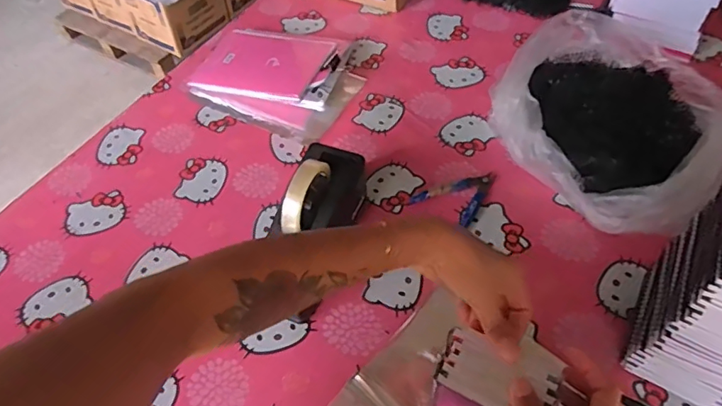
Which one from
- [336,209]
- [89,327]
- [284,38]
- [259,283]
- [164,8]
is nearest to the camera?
[89,327]

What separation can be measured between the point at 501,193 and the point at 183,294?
1.642ft

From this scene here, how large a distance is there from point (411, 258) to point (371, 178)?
31.2cm

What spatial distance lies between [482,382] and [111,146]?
0.666m

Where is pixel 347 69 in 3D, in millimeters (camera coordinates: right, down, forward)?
(-25, -235, 899)

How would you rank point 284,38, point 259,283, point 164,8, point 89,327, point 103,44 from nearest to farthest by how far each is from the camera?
point 89,327 → point 259,283 → point 284,38 → point 164,8 → point 103,44

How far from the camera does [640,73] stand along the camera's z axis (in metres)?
0.741

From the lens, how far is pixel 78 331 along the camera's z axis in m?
0.306

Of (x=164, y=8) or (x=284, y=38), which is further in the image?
(x=164, y=8)

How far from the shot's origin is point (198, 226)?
71.2 centimetres

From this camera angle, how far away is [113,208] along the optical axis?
0.739 meters

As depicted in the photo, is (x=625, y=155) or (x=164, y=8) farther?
(x=164, y=8)

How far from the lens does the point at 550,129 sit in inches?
29.74

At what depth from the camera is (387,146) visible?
79.5 centimetres

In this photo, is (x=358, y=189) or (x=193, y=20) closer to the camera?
(x=358, y=189)

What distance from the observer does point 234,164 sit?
2.560ft

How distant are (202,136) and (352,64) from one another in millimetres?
293

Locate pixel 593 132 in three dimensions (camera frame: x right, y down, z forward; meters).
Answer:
(0.304, -0.095, 0.700)

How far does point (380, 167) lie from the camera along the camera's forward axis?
0.763 m

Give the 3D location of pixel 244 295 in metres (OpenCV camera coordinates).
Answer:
(-0.083, 0.064, 0.368)

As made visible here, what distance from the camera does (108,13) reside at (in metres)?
2.393

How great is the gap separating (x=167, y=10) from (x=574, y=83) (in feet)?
5.999

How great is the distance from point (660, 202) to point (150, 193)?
67.0 cm
